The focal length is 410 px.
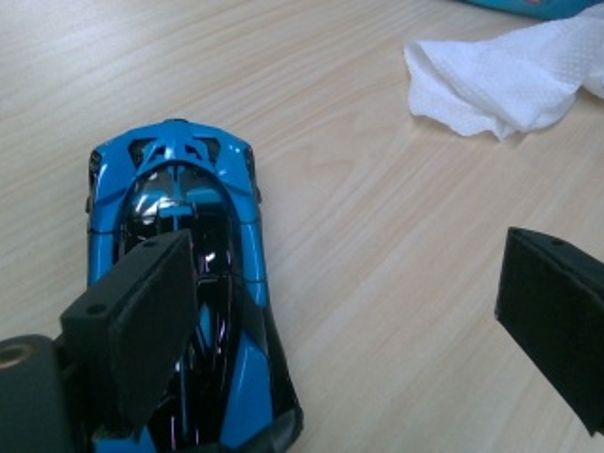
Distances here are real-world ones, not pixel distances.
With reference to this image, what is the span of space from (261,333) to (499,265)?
5.15 inches

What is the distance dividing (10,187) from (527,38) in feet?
1.008

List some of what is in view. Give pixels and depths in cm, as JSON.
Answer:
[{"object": "blue toy car", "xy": [216, 244], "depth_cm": 15.2}]

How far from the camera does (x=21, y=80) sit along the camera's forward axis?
20.6 cm

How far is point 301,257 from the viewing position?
186 millimetres

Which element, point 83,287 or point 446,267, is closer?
point 83,287

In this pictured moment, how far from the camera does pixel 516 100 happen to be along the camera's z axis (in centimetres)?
24.5

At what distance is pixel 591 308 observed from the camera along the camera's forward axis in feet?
0.222

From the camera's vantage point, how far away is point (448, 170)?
22.9 cm

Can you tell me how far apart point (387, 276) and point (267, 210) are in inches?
2.54

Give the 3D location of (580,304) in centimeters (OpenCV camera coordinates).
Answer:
(4.9, 1.4, 7.0)

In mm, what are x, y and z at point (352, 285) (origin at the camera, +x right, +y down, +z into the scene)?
(23, 27, 184)

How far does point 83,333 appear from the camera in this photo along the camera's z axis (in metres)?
0.062

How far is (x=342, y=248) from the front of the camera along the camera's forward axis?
0.632 feet

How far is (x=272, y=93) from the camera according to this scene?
0.766ft

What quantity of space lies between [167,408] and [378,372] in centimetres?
8.5

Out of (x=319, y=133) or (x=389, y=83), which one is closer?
(x=319, y=133)

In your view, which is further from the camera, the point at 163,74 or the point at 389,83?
the point at 389,83
